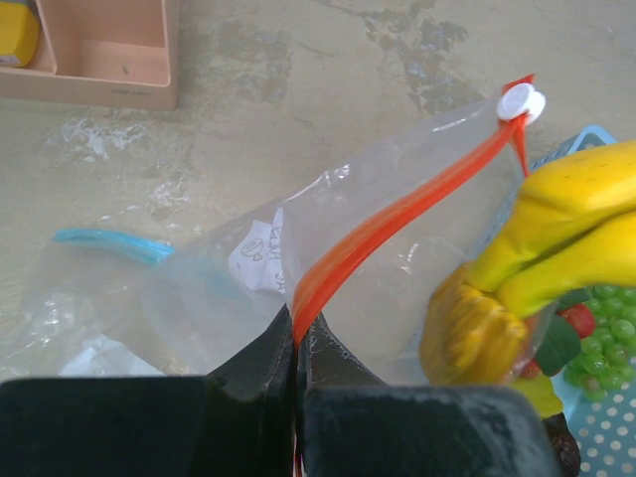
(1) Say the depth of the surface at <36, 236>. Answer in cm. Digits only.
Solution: 30.9
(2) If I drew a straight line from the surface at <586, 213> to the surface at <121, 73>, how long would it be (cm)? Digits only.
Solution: 37.3
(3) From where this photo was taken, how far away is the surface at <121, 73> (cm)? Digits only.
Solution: 34.1
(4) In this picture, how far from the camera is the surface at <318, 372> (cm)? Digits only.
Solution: 8.0
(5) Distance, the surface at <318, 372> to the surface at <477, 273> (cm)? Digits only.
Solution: 8.0
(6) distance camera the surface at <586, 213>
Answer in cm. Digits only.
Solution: 11.1
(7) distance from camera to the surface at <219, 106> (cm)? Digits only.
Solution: 36.1
